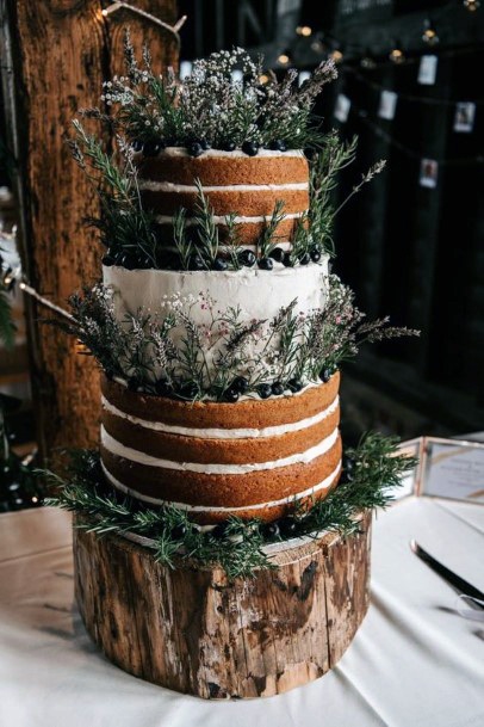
Question: longest dimension the tree stump cake stand
I need it in centimeters.
Answer: 29.0

